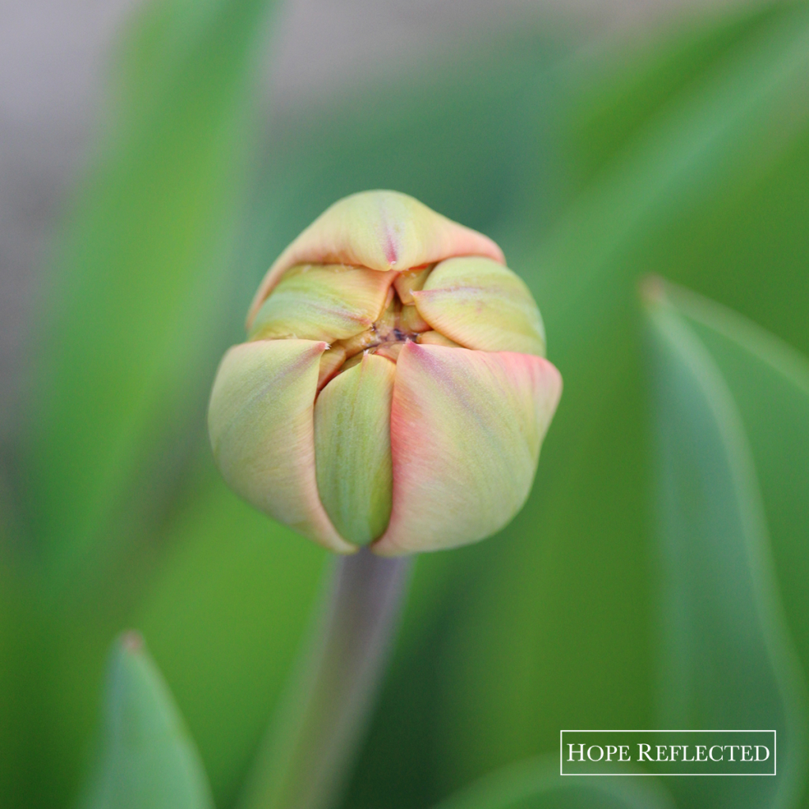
| distance camera to the tulip bud | 144 mm |
| point [456, 494] depth from viewpoint | 147 mm |
| sensor-to-green petal at [376, 239] distance | 149 mm |
